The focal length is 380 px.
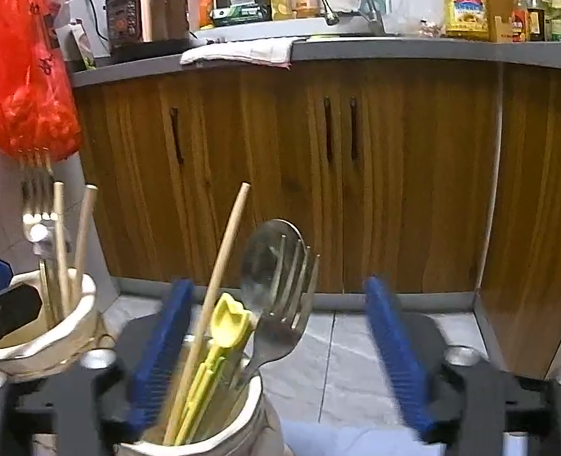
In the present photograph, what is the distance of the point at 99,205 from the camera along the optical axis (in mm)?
1137

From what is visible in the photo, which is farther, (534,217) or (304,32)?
(304,32)

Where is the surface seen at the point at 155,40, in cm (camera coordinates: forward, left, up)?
(99.9, 37.3, 55.0)

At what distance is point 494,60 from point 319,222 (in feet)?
2.006

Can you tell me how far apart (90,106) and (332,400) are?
104.0 centimetres

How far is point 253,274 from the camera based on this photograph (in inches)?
7.25

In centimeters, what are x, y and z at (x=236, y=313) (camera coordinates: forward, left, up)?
(18.7, 2.2, -4.3)

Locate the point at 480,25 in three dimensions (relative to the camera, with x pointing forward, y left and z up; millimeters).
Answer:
(1002, -662, 643)

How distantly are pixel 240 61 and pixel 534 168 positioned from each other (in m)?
0.701

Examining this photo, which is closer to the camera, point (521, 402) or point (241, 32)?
point (521, 402)

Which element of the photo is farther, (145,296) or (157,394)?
(145,296)

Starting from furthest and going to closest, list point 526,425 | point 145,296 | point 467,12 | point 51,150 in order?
point 145,296
point 467,12
point 51,150
point 526,425

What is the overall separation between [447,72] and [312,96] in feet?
1.100

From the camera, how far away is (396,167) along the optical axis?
91.8cm

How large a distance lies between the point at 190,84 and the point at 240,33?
0.570 metres

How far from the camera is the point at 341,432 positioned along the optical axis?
25.9 cm

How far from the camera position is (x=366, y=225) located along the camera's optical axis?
3.288ft

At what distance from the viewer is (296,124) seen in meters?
0.915

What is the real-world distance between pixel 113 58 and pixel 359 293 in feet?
3.391

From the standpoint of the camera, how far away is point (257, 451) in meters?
0.161

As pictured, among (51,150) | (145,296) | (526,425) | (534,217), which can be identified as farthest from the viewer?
(145,296)

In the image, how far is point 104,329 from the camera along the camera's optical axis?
19.2 centimetres

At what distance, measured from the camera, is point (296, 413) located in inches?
33.10
